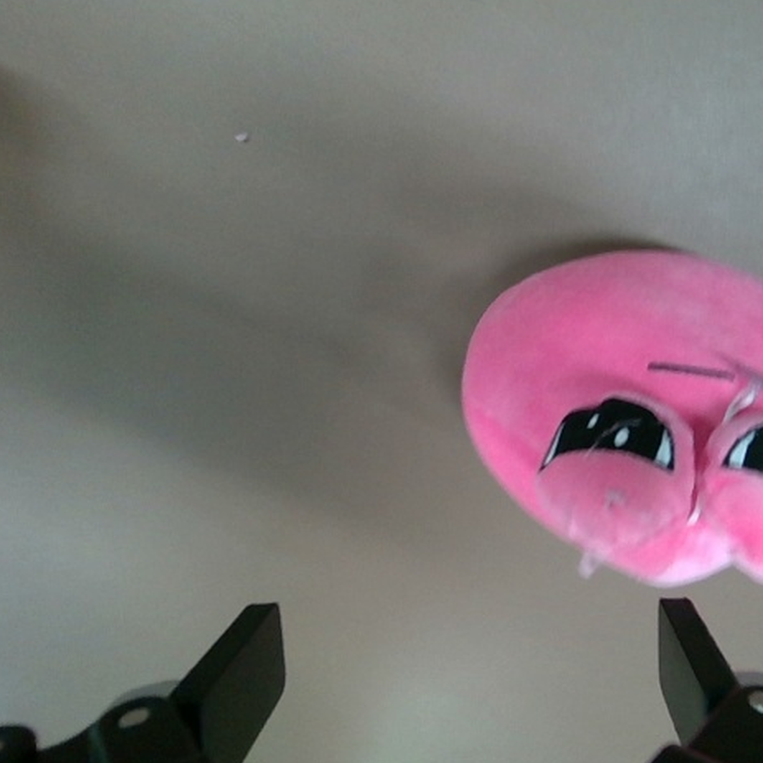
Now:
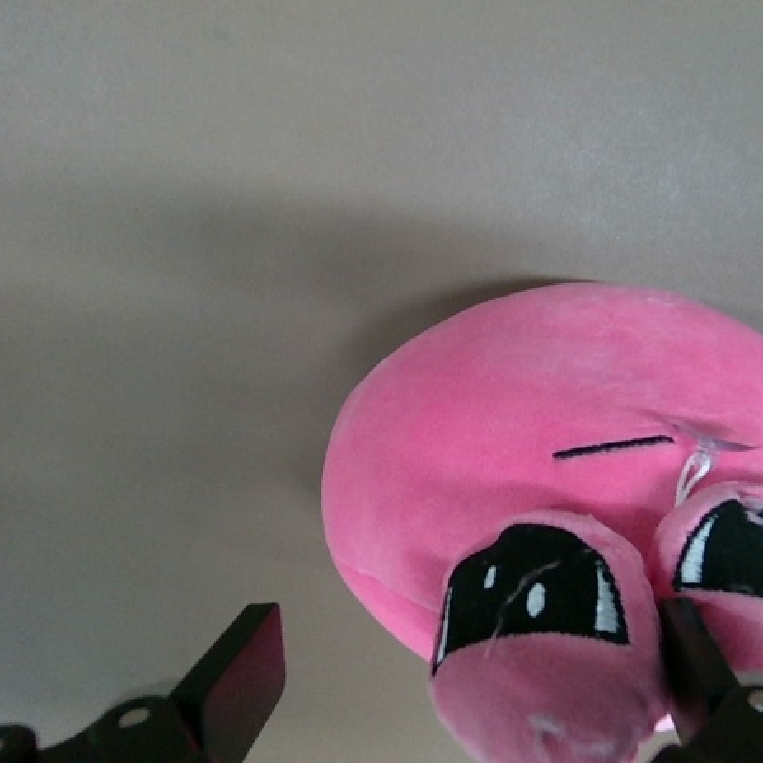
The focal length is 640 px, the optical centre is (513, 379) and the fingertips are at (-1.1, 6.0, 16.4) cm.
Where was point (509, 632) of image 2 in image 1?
[602, 447]
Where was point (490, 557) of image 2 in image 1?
[594, 411]
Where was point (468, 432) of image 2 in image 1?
[593, 336]
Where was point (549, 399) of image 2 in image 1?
[655, 328]
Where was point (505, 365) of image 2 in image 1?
[629, 298]
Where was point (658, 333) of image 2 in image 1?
[745, 307]
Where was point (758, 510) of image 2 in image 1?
out of view
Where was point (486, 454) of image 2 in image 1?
[602, 353]
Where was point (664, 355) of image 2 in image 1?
[745, 322]
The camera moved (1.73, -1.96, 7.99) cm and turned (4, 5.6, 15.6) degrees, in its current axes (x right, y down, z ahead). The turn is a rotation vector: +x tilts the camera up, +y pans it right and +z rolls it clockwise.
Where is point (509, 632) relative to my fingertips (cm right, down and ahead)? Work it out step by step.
Match in image 1: (602, 447)
Lens distortion: small
Without the rotation = (602, 447) rotated by (-4, -5.6, -15.6) degrees = (561, 473)
Parallax in y = 473 - 632 = -159 px
Pixels from centre = 473 - 379 = 94 px
Depth = (focal length · move down - pixels from centre · move ahead) / parallax = (640 · (-1.96) - 94 · 7.99) / (-159) = (-1254.4 - 751.06) / (-159) = -2005.46 / (-159) = 12.6 cm
Right of the camera = (x - centre x) · depth / focal length = (509 - 513) · 12.6 / 640 = -0.1 cm
Down from the camera = (y - centre y) · depth / focal length = (632 - 379) · 12.6 / 640 = 5.0 cm
From the fingertips = (right, down, depth) - fingertips = (-0.1, 5.0, 12.6) - (-1.1, 6.0, 16.4) = (1.0, -1.0, -3.8) cm
If I closed now, would that point be between the fingertips? maybe
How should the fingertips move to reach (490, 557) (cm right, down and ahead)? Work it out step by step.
Match in image 1: (594, 411)
Lens distortion: small
Without the rotation = (594, 411) rotated by (-4, -5.6, -15.6) degrees = (544, 441)
Parallax in y = 441 - 557 = -116 px
Pixels from centre = 441 - 379 = 62 px
Depth = (focal length · move down - pixels from centre · move ahead) / parallax = (640 · (-1.96) - 62 · 7.99) / (-116) = (-1254.4 - 495.38) / (-116) = -1749.78 / (-116) = 15.1 cm
Right of the camera = (x - centre x) · depth / focal length = (490 - 513) · 15.1 / 640 = -0.5 cm
Down from the camera = (y - centre y) · depth / focal length = (557 - 379) · 15.1 / 640 = 4.2 cm
From the fingertips = (right, down, depth) - fingertips = (-0.5, 4.2, 15.1) - (-1.1, 6.0, 16.4) = (0.6, -1.8, -1.3) cm
If I closed now, would that point be between the fingertips? no
